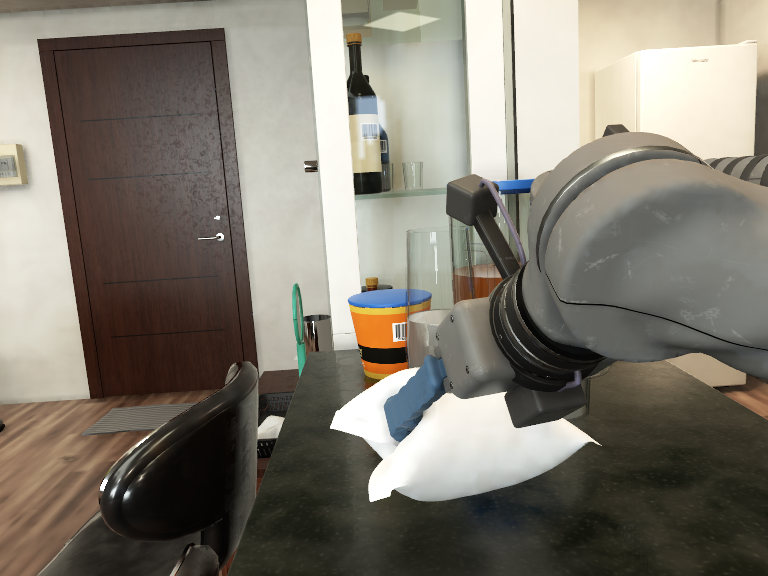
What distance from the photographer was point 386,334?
955 millimetres

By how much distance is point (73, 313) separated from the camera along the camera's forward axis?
3936mm

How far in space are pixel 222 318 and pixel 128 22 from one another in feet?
6.114

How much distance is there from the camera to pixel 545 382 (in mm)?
325

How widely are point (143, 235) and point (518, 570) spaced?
12.386 ft

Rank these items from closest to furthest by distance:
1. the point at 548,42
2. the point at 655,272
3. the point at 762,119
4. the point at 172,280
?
the point at 655,272
the point at 548,42
the point at 762,119
the point at 172,280

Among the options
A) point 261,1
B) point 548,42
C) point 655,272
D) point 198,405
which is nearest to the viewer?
point 655,272

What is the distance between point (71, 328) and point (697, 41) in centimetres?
430.6

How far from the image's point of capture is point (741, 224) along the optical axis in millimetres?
222

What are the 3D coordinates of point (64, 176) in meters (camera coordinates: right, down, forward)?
(-1.967, -0.686, 3.783)

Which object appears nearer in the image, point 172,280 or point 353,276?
point 353,276

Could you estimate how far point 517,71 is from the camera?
110.8 centimetres

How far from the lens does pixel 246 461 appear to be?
1.079 meters

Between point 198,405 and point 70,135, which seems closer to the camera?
point 198,405

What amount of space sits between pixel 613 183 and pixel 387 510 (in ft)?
1.449

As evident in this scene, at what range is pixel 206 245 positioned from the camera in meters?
3.873

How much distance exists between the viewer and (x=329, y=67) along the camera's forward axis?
1.099 m

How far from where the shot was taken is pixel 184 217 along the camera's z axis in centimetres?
384.1

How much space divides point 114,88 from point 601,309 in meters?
4.046

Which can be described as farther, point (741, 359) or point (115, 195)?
point (115, 195)

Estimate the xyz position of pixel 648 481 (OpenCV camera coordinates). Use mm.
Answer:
(263, 192, 610)

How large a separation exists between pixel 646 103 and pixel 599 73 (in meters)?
0.622

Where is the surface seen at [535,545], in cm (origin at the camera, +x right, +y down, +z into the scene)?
(12.7, 21.6, 51.7)
